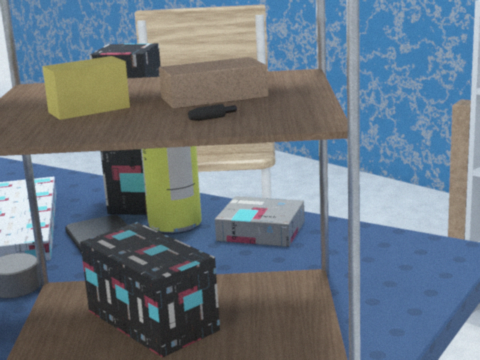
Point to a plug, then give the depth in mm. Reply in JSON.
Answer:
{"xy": [211, 112], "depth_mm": 622}

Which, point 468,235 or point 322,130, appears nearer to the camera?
point 322,130

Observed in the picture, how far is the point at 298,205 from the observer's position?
97.4 centimetres

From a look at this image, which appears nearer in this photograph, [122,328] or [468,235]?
[122,328]

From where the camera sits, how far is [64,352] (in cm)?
72.5

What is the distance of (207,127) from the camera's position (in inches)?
23.82

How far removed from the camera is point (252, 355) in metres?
0.70

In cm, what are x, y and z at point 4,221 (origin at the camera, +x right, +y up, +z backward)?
(-28.5, -5.0, -98.3)

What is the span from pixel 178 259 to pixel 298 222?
0.27 m

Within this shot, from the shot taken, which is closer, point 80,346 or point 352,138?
point 352,138

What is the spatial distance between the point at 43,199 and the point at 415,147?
2.52 metres

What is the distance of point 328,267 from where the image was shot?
0.85 metres

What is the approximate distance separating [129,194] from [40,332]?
0.31 metres

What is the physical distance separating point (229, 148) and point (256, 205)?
1.50 meters

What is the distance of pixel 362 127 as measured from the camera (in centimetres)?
354.1

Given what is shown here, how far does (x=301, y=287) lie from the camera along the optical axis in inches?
32.31

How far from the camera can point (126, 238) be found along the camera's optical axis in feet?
2.53

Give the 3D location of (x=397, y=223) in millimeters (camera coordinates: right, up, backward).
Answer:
(590, -161, -3035)
